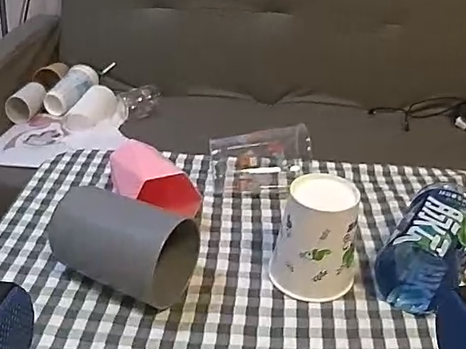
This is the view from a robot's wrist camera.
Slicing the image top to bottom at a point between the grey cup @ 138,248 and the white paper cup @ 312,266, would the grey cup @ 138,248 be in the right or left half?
left
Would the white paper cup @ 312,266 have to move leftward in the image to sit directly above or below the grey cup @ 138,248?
yes
